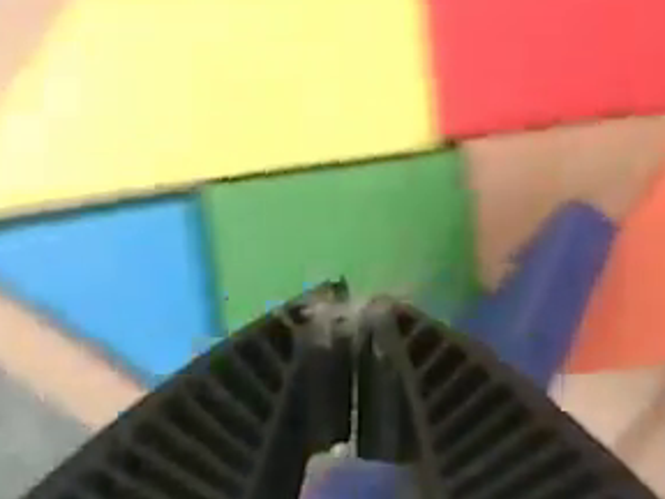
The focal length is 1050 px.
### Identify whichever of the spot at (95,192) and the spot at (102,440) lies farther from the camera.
The spot at (95,192).

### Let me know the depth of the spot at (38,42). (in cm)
About 14.0 centimetres.

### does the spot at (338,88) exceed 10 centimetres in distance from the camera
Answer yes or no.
Yes.

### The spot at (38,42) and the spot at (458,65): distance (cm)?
About 5.6 centimetres.

